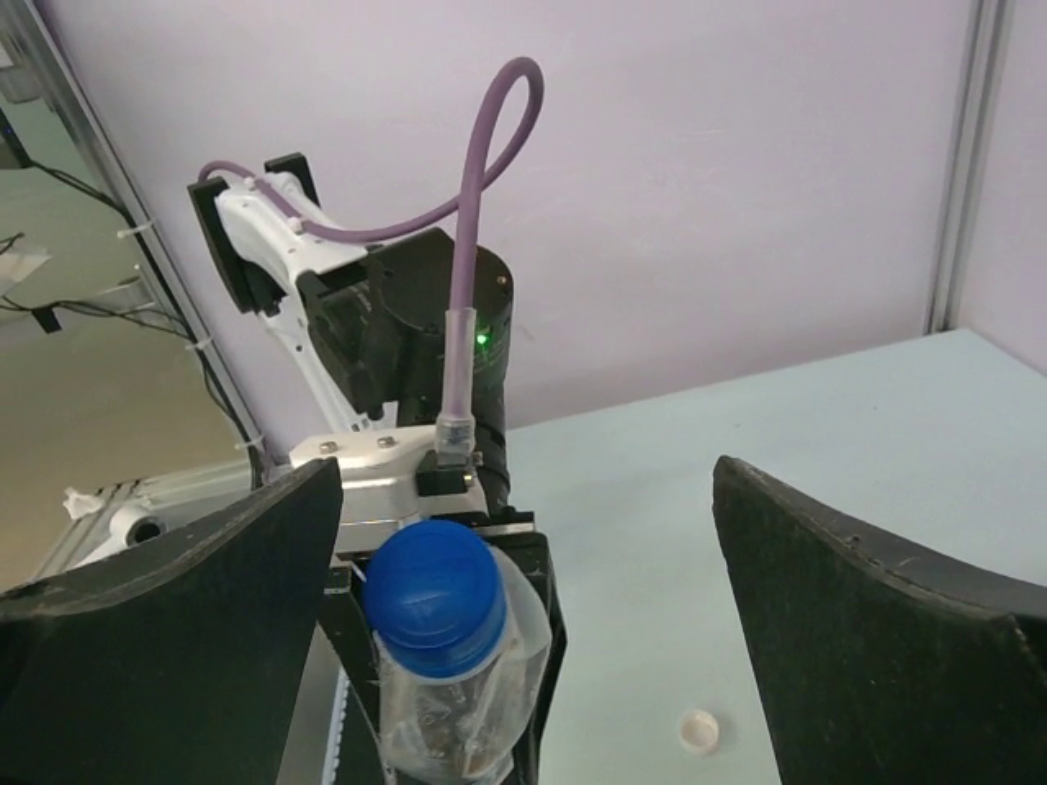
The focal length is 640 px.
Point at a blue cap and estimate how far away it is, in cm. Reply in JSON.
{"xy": [434, 596], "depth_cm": 13.9}
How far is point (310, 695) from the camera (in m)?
0.598
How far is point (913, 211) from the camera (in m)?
0.861
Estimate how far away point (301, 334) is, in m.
0.526
